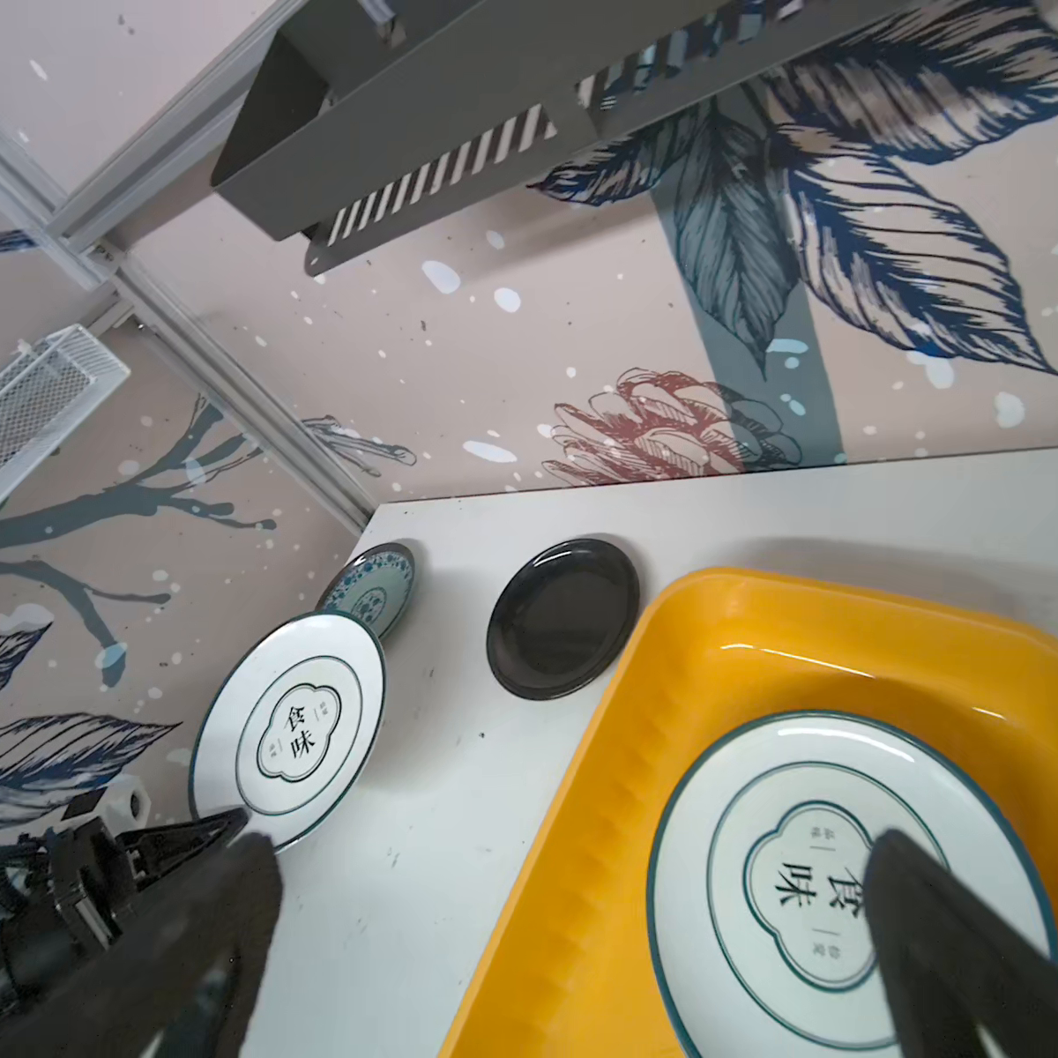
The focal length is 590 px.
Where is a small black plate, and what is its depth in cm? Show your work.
Pixel: (562, 617)
Edges: (499, 682), (626, 555)
Apparent size = √((626 - 499)² + (682 - 555)²) = 180 px
Real size ≈ 15.1 cm
Distance = focal length · real size / apparent size = 590 · 15.1 / 180 = 49.5 cm
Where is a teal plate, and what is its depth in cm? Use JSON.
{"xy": [370, 586], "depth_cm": 70.5}
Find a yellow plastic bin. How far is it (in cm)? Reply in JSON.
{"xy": [737, 606], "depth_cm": 40.8}
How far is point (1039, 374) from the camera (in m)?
0.405
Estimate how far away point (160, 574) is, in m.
0.659
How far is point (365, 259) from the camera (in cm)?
53.0
